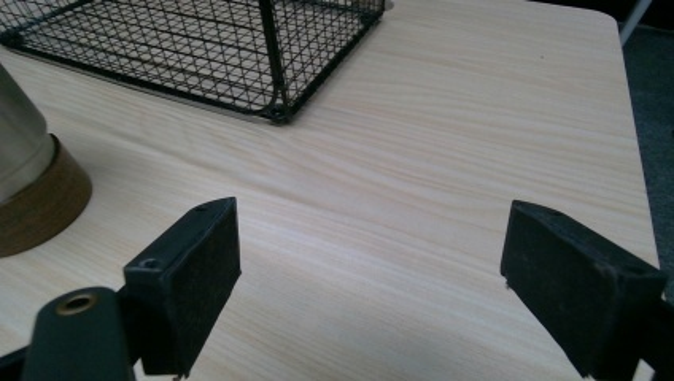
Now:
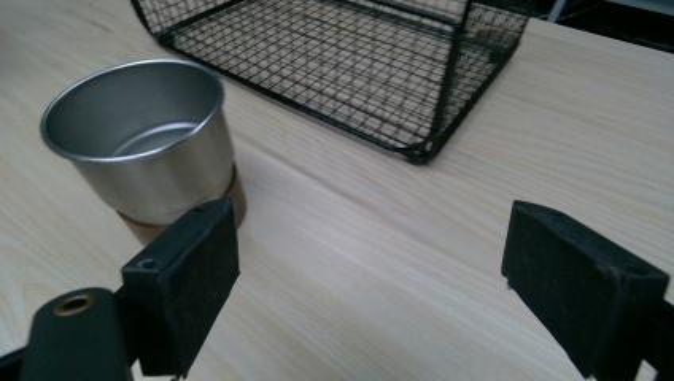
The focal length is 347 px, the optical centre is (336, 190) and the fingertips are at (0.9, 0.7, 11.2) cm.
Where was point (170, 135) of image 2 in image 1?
out of view
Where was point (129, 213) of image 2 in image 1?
out of view
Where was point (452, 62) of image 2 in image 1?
[267, 17]
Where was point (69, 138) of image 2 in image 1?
out of view
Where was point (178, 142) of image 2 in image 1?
out of view
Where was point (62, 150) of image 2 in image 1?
out of view
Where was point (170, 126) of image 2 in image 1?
out of view
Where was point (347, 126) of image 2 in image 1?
[205, 98]
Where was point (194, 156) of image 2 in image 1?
out of view
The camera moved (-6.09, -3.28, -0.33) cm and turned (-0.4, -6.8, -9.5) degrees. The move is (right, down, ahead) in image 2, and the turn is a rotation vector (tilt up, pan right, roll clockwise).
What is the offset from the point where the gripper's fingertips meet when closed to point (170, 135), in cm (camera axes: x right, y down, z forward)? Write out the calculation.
Match in image 1: out of view, so can't triangulate
Estimated depth ~ 21.1 cm
Right of the camera = (x - centre x) * depth / focal length = (170 - 336) * 21.1 / 347 = -10.1 cm
Down from the camera = (y - centre y) * depth / focal length = (135 - 190) * 21.1 / 347 = -3.3 cm
From the fingertips = (right, down, depth) - fingertips = (-10.1, -3.3, 21.1) - (0.9, 0.7, 11.2) = (-11.0, -4.0, 9.9) cm
Between the fingers? no
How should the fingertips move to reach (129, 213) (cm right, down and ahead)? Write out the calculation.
Match in image 1: out of view, so can't triangulate
Estimated depth ~ 16.6 cm
Right of the camera = (x - centre x) * depth / focal length = (129 - 336) * 16.6 / 347 = -9.9 cm
Down from the camera = (y - centre y) * depth / focal length = (213 - 190) * 16.6 / 347 = 1.1 cm
From the fingertips = (right, down, depth) - fingertips = (-9.9, 1.1, 16.6) - (0.9, 0.7, 11.2) = (-10.8, 0.4, 5.4) cm
Between the fingers? no
